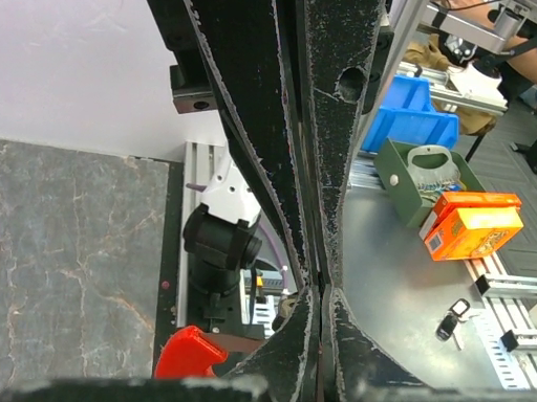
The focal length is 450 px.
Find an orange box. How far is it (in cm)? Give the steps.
Pixel: (472, 231)
Endpoints: (427, 236), (520, 229)
Size in pixels = sqrt((520 - 427)**2 + (236 - 229)**2) = 93 px
Real size ~ 16.0 cm
Distance = focal length * real size / size in pixels = 450 * 16.0 / 93 = 77.4 cm
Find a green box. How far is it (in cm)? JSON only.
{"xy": [413, 207], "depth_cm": 82.1}
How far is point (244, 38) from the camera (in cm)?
10.9
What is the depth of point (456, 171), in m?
0.971
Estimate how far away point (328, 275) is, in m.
0.149
